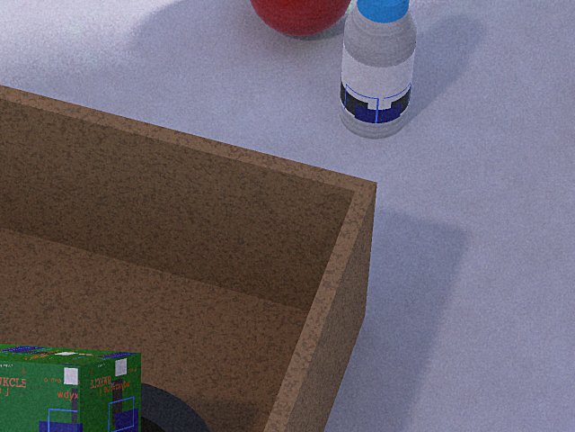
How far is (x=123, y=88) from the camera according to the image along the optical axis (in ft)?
3.802

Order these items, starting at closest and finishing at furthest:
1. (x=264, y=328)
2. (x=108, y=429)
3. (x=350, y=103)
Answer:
(x=108, y=429) < (x=264, y=328) < (x=350, y=103)

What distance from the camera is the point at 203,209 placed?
1.010 meters

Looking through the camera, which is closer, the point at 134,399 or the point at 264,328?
the point at 134,399

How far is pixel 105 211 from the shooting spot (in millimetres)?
1040

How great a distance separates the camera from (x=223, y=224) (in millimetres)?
1015

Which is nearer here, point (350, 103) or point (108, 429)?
point (108, 429)

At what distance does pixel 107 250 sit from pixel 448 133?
0.740 ft

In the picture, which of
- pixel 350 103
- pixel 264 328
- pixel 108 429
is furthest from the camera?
pixel 350 103

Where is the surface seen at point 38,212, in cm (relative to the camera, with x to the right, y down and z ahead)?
(-14.2, -0.2, 106.2)

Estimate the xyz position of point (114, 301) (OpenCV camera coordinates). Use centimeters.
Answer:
(-9.8, 4.8, 105.4)

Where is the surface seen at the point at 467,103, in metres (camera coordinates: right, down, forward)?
(0.112, -0.069, 1.157)

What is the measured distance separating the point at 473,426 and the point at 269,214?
0.160m

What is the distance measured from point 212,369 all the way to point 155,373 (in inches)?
1.23

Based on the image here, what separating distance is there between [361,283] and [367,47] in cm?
15.2

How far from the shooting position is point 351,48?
3.564 feet

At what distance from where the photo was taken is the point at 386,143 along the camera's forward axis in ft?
3.726

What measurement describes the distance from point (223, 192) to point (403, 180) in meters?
0.163

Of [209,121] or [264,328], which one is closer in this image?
[264,328]

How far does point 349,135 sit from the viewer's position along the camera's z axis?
1.139 metres

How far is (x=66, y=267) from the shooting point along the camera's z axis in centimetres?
106.8

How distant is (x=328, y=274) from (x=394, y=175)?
0.208 metres

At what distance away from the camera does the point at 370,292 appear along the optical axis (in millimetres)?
1067
